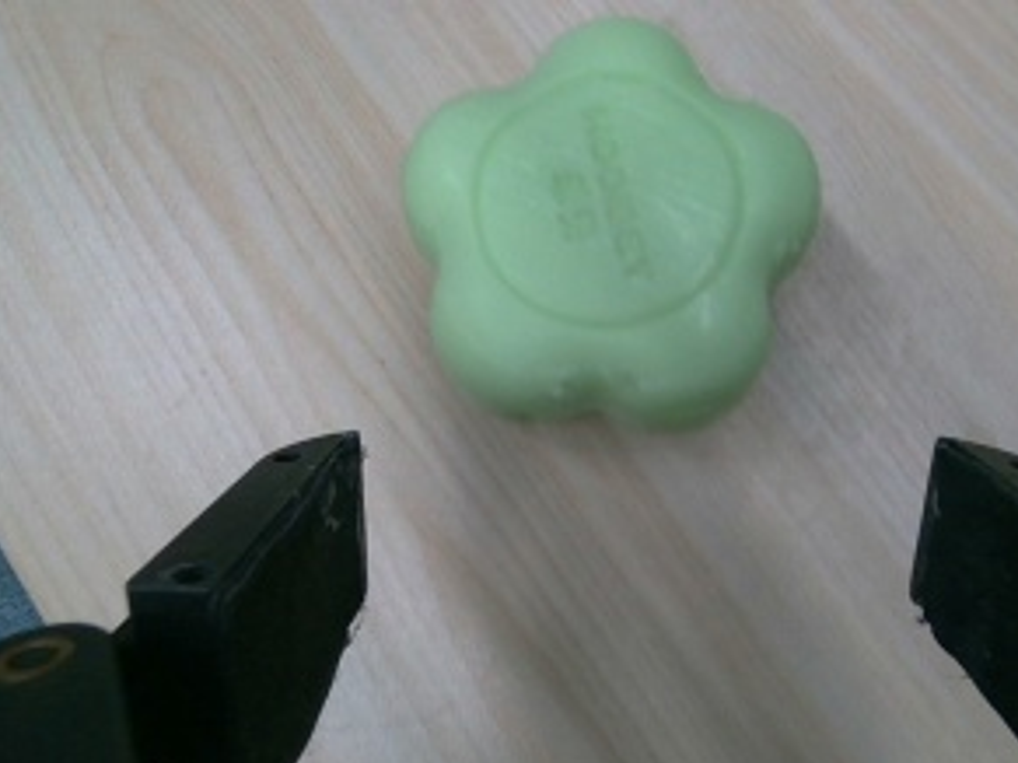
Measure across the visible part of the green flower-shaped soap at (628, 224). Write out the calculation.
Actual span: about 6.0 cm
Edges: (414, 224), (813, 224)
Span in pixels = 813 - 414 = 399 px
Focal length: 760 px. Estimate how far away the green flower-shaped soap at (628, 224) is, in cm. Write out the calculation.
Depth = focal length * actual span / span in pixels = 760 * 6.0 / 399 = 11.4 cm
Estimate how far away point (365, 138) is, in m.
0.151
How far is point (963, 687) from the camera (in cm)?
13.5
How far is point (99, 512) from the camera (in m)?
0.144
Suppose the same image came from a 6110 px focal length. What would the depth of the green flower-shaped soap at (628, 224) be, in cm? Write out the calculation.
Depth = focal length * actual span / span in pixels = 6110 * 6.0 / 399 = 91.9 cm
